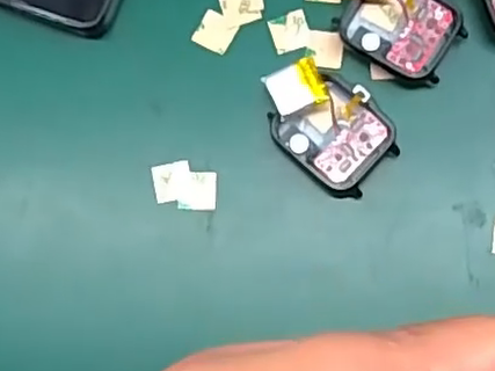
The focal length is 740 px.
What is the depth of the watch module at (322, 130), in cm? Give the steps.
Edges: (271, 74), (375, 167)
True size ≈ 5.6 cm
Size in pixels = √((375 - 271)² + (167 - 74)²) = 140 px
Distance from the camera = focal length · true size / size in pixels = 740 · 5.6 / 140 = 29.6 cm
